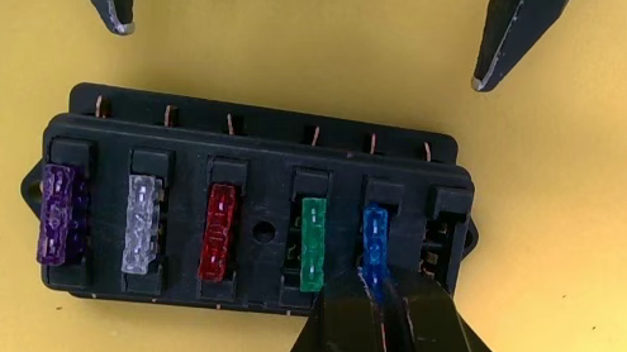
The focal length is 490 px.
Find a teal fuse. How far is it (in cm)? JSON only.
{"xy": [313, 207], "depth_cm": 10.0}
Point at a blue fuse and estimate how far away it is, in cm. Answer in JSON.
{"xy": [375, 217], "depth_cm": 10.3}
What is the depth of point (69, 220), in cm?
9.6
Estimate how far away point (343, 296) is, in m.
0.085
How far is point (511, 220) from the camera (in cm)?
13.3
